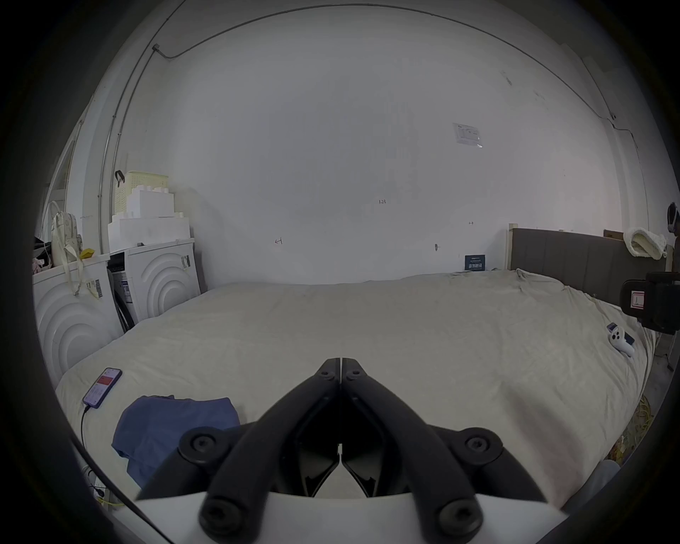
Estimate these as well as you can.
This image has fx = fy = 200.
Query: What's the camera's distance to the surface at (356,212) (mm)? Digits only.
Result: 1144
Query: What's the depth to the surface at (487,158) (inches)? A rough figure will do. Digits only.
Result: 40
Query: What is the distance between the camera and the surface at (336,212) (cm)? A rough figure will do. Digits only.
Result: 115
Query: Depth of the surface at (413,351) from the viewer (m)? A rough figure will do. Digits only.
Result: 0.45
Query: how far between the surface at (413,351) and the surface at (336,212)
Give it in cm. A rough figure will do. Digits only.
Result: 91
